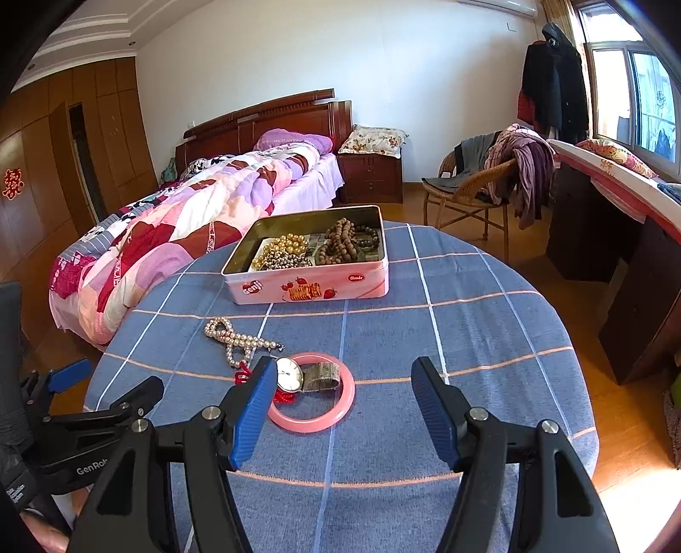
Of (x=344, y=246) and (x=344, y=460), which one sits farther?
(x=344, y=246)

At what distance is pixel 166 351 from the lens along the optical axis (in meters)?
0.26

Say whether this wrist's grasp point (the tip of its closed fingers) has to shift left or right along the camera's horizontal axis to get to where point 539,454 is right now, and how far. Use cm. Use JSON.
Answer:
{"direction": "right", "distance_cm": 5.6}

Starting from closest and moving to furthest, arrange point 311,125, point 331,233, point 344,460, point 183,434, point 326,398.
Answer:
1. point 183,434
2. point 344,460
3. point 326,398
4. point 331,233
5. point 311,125

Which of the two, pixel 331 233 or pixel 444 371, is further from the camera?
pixel 331 233

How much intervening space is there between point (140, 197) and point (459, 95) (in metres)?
3.76

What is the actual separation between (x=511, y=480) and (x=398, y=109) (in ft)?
8.15

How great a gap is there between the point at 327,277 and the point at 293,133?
205.3 centimetres

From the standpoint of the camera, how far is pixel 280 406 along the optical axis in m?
0.20

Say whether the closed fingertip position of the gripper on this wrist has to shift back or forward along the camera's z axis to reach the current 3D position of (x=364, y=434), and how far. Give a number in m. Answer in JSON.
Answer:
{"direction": "forward", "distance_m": 0.044}

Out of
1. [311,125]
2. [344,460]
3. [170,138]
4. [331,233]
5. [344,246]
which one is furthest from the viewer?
[170,138]

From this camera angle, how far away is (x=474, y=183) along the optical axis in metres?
0.92

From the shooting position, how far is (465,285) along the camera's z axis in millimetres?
282

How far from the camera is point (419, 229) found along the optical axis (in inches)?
15.46

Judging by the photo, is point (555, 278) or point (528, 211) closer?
point (528, 211)

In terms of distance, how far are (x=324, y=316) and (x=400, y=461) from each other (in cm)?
17.0

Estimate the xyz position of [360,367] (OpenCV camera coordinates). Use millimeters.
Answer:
(15, 66, 223)

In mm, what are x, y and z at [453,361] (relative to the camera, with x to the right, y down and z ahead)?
(97, 61, 211)

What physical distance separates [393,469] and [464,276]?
23.2 centimetres

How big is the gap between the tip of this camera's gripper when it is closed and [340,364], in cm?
9.4

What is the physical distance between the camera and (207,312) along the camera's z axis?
1.013 ft

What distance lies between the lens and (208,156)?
2192 millimetres

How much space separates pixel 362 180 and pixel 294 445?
2.12 m

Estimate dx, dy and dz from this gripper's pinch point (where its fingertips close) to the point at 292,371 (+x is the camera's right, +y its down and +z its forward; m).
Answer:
(-0.043, 0.029, 0.078)

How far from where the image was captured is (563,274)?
3.694 ft

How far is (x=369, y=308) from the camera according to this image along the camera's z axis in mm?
283

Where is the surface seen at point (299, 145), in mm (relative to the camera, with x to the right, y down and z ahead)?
(-321, -1060, 1649)
